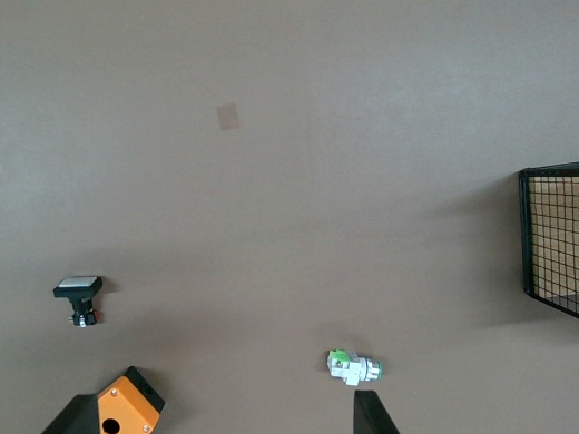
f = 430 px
<question>If the image were flipped only top to bottom, which side of the green-capped switch would the white cap seen at (79, 282) be on, right or left?</question>
<answer>Left.</answer>
<question>A list of the two items meant to run from right to left was accidentally written left to right. Which item heads that mistaken list, the green-capped switch or the white cap seen at (79, 282)?</question>
<answer>The white cap.</answer>
<question>Counting pixel rows from the top of the image, which of the white cap seen at (79, 282) or the green-capped switch has the lower row index?</question>
<answer>The white cap.</answer>
